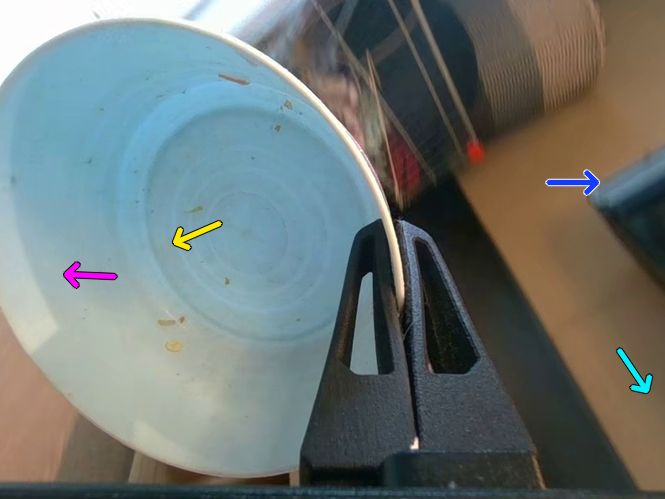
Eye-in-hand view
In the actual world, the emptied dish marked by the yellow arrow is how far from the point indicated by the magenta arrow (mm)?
37 mm
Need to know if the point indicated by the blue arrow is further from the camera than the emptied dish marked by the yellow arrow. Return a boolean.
True
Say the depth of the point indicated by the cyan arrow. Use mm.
620 mm
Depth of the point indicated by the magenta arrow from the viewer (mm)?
156 mm
